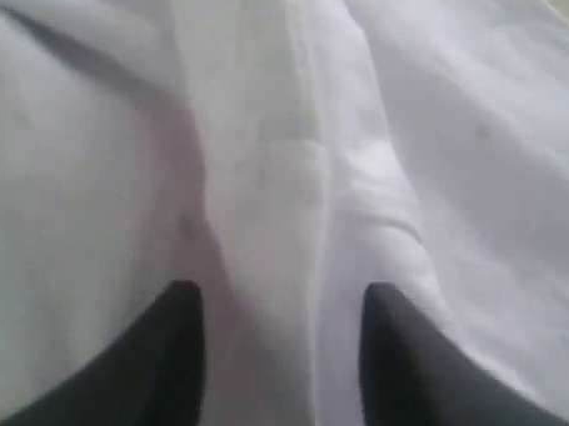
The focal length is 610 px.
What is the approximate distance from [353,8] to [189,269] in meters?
0.095

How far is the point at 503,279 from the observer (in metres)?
0.195

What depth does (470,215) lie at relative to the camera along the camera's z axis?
0.639 ft

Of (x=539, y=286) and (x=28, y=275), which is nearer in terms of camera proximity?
(x=28, y=275)

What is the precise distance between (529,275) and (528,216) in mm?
19

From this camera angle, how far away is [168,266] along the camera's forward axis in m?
0.164

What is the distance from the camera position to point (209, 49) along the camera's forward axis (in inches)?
6.50

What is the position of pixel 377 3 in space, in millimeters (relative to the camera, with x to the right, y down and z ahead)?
(29, -66, 194)

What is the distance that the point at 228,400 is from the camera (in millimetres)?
162

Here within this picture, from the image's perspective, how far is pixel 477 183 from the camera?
0.643 ft

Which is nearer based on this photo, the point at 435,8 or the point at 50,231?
the point at 50,231

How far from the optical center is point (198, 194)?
0.168m

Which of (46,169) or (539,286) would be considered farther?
(539,286)

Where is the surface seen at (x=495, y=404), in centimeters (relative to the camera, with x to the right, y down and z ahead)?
(2.8, 2.5, 8.2)

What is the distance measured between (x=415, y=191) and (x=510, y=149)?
0.037 m

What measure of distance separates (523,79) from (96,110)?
0.446 feet

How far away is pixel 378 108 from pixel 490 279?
0.065m

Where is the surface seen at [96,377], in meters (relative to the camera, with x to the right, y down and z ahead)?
(-0.028, 0.025, 0.093)

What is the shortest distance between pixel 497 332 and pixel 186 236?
3.99 inches

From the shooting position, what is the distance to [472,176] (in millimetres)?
196

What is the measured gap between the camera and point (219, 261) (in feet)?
0.546
